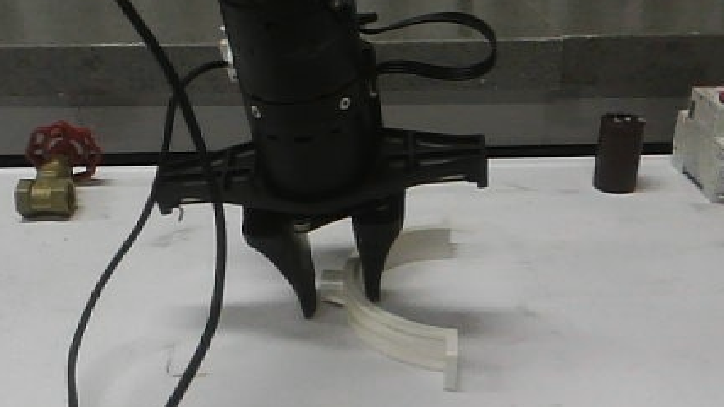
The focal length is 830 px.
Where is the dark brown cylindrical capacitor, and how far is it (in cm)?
(621, 135), 57.4 cm
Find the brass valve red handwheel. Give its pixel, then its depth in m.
(66, 152), 0.599 m
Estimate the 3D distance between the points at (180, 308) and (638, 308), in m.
0.25
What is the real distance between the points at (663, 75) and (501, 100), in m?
0.12
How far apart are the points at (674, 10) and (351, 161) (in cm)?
112.5
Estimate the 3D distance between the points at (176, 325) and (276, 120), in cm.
14.4
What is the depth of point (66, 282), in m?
0.49
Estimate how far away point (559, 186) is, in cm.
60.8
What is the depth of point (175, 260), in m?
0.51
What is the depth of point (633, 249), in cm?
52.0
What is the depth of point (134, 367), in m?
0.41
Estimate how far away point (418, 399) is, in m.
0.38
